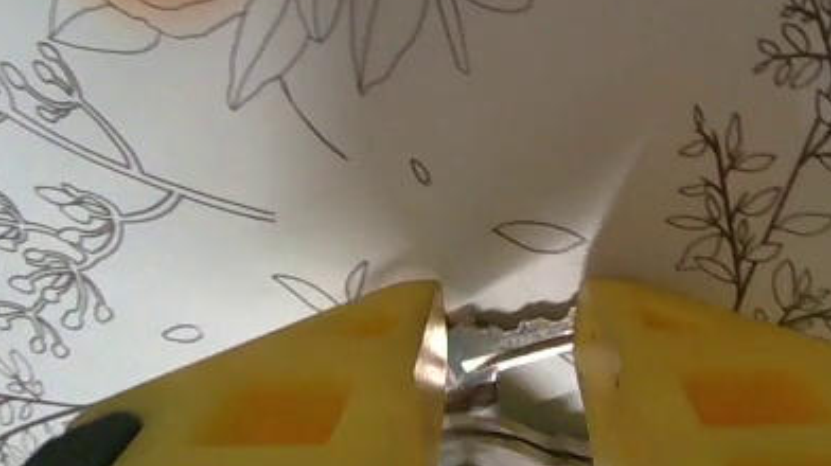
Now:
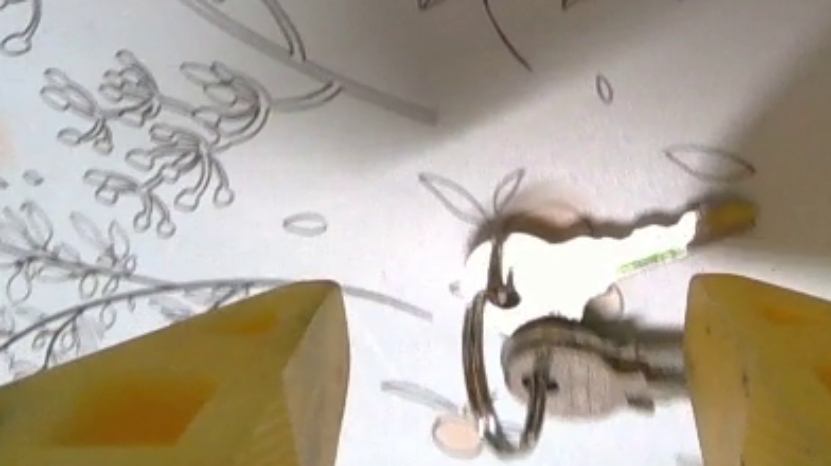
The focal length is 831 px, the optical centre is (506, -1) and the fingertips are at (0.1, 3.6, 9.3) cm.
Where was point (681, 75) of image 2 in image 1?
[489, 149]
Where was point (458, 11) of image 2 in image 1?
[266, 108]
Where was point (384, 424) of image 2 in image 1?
out of view
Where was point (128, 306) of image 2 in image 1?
[45, 429]
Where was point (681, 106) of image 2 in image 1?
[497, 182]
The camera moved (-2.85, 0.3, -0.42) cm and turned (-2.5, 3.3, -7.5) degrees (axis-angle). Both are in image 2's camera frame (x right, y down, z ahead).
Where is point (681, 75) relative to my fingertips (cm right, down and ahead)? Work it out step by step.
Same point in image 1: (489, 149)
Lens distortion: small
Without the rotation = (489, 149) rotated by (2.5, -3.3, 7.5) degrees = (424, 106)
Disparity in x = 424 - 681 = -257 px
Pixels from centre = 424 - 506 = -82 px
Depth = (focal length · move right - pixels from centre · move ahead) / disparity = (831 · (-2.85) - (-82) · (-0.42)) / (-257) = (-2368.35 - 34.44) / (-257) = -2402.79 / (-257) = 9.3 cm
Right of the camera = (x - centre x) · depth / focal length = (681 - 506) · 9.3 / 831 = 2.0 cm
Down from the camera = (y - centre y) · depth / focal length = (75 - (-1)) · 9.3 / 831 = 0.9 cm
Offset = (right, down, depth) - fingertips = (2.0, 0.9, 9.3) - (0.1, 3.6, 9.3) = (1.9, -2.7, 0.0) cm
Between the fingers? no
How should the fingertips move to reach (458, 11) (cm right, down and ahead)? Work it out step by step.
Same point in image 1: (266, 108)
Lens distortion: small
Without the rotation = (266, 108) rotated by (2.5, -3.3, 7.5) degrees = (204, 37)
Disparity in x = 204 - 458 = -254 px
Pixels from centre = 204 - 506 = -302 px
Depth = (focal length · move right - pixels from centre · move ahead) / disparity = (831 · (-2.85) - (-302) · (-0.42)) / (-254) = (-2368.35 - 126.84) / (-254) = -2495.19 / (-254) = 9.8 cm
Right of the camera = (x - centre x) · depth / focal length = (458 - 506) · 9.8 / 831 = -0.6 cm
Down from the camera = (y - centre y) · depth / focal length = (11 - (-1)) · 9.8 / 831 = 0.1 cm
Offset = (right, down, depth) - fingertips = (-0.6, 0.1, 9.8) - (0.1, 3.6, 9.3) = (-0.7, -3.5, 0.5) cm
Between the fingers? no
